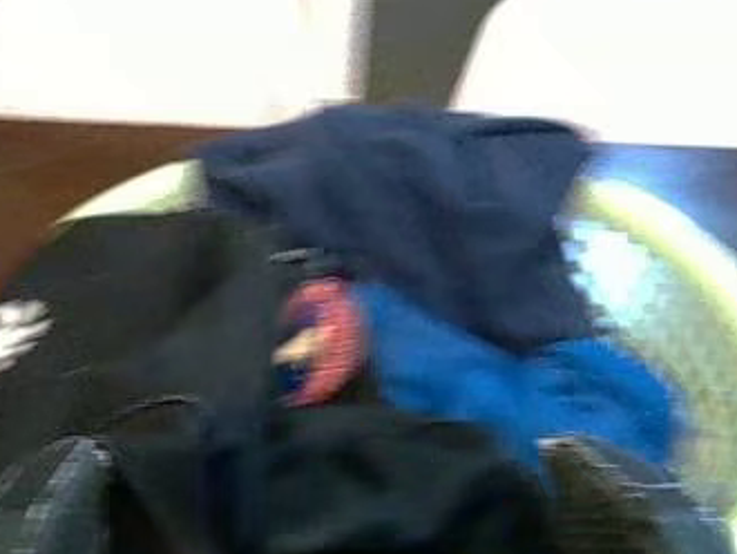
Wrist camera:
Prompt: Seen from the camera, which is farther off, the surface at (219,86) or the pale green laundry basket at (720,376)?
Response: the surface at (219,86)

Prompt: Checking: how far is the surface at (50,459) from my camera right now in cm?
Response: 9.4 cm

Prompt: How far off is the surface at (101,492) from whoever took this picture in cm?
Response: 9.6 cm

